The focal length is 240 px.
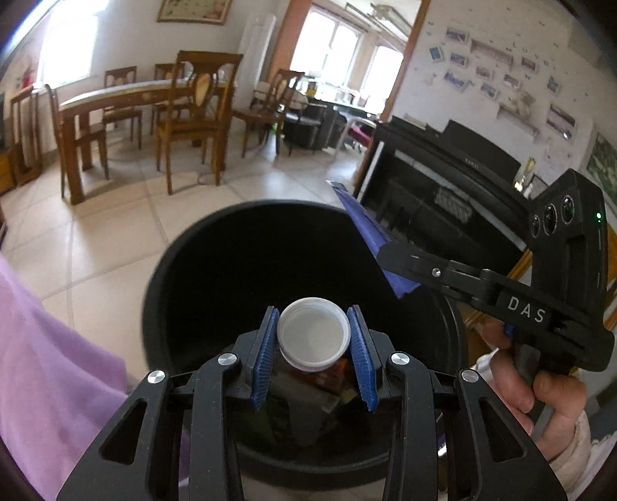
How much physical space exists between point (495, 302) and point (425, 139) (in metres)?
1.47

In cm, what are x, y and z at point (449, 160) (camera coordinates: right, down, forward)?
(79.7, -55.0, 109.8)

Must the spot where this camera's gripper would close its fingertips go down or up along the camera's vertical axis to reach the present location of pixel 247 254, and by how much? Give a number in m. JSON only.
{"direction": "up", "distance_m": 0.038}

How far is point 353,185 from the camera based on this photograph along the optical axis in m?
2.19

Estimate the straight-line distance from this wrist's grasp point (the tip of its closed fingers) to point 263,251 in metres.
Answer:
0.13

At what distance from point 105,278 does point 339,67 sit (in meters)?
4.15

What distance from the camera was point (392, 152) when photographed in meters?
1.45

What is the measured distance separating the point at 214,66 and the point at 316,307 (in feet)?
4.94

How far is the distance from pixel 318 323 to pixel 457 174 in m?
1.34

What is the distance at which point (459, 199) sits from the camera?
1069 mm

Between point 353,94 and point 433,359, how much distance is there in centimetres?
383.7

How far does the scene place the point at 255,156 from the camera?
7.029 feet

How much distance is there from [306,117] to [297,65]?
1.32m

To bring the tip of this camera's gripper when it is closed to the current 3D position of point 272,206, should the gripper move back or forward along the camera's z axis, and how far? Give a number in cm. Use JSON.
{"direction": "forward", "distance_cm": 10.0}

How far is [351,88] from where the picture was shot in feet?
10.89

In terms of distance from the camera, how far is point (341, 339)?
10.5cm

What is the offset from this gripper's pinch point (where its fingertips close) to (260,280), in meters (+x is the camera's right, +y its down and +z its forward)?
(-0.054, -0.009, 0.130)

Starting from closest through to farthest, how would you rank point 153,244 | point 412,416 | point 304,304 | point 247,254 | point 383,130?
1. point 412,416
2. point 304,304
3. point 247,254
4. point 153,244
5. point 383,130

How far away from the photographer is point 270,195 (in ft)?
5.42

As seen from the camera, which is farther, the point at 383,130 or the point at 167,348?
the point at 383,130

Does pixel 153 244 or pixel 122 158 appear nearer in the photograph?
pixel 153 244

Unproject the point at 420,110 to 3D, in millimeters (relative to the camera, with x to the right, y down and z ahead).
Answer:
(858, -1131, 1419)

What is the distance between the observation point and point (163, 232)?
1.10m

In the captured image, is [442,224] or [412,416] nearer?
[412,416]

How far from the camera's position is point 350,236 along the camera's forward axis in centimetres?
25.7

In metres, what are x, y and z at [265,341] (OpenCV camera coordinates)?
(-0.017, 0.034, 0.090)

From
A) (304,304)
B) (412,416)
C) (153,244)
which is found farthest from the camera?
(153,244)
